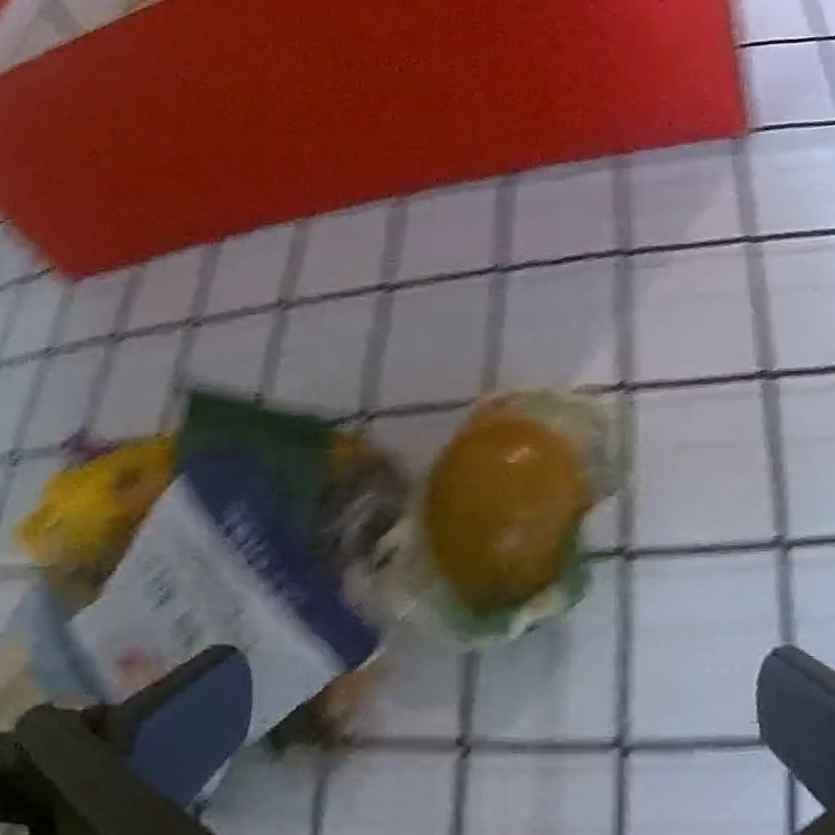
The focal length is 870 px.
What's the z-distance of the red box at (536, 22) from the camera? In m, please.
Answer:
Roughly 0.219 m from the viewpoint.
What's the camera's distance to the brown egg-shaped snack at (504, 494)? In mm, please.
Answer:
It's 200 mm away.
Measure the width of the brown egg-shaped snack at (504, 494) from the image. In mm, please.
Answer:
My estimate is 38 mm.
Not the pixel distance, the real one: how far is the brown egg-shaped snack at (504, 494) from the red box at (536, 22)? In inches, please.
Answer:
It's about 5.2 in.
